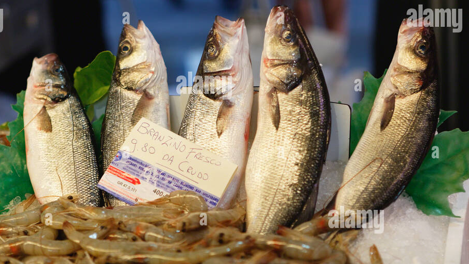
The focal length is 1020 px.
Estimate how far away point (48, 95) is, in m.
1.23
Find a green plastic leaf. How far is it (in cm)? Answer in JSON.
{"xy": [1, 164], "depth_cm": 125.0}
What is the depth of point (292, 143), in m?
1.13
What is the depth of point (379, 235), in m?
1.13
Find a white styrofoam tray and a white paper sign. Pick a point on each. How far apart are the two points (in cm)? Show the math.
White styrofoam tray: at (456, 225), depth ≈ 114.0 cm
White paper sign: at (164, 166), depth ≈ 117.2 cm
Offset in the image plane ≈ 33.4 cm
Depth offset = 117.2 - 114.0 = 3.2 cm
Total distance = √(offset in the image plane² + depth offset²) = √(33.4² + 3.2²) = 33.6 cm
